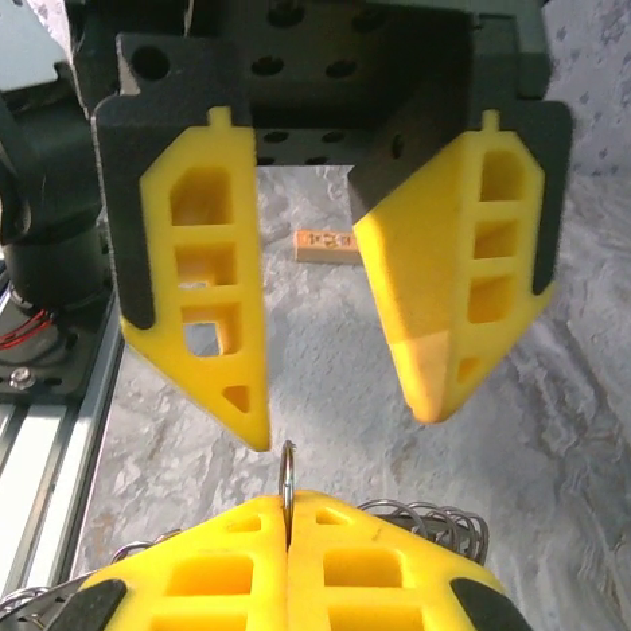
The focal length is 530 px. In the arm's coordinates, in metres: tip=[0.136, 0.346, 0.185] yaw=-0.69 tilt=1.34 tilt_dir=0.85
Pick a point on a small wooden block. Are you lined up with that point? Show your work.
Small wooden block: at (335, 248)
Spot straight below the gripper: below the picture
Error right in the picture ≈ 0.060 m
Error up in the picture ≈ 0.335 m
Picture right, in the arm's axes = (cos(yaw), sin(yaw)) = (cos(-0.69), sin(-0.69)) = (0.771, -0.637)
Picture up, in the arm's axes = (-sin(yaw), cos(yaw)) = (0.637, 0.771)
Move = error right × picture right + error up × picture up = 0.060 × (0.771, -0.637) + 0.335 × (0.637, 0.771) = (0.260, 0.220) m
New position = tip + move = (0.136, 0.346) + (0.260, 0.220) = (0.396, 0.566) m
Distance to move = √(0.260² + 0.220²) = 0.341 m
Lined up (within 0.02 m)? 0.341 ≥ 0.02, so no
